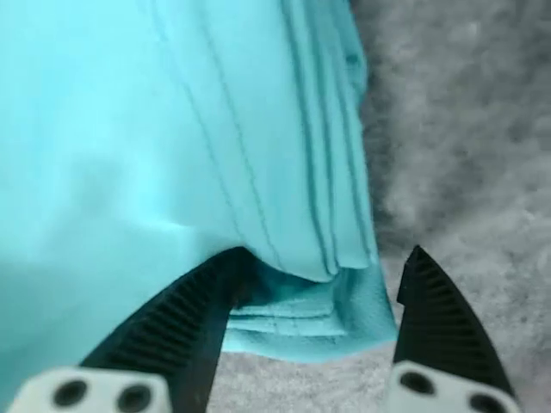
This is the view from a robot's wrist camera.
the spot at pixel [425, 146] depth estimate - 0.101 metres.
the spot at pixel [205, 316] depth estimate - 0.097 metres.
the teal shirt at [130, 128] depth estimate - 0.102 metres.
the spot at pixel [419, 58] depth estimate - 0.089 metres.
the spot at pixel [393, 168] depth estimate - 0.105 metres.
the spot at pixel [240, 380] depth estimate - 0.167 metres.
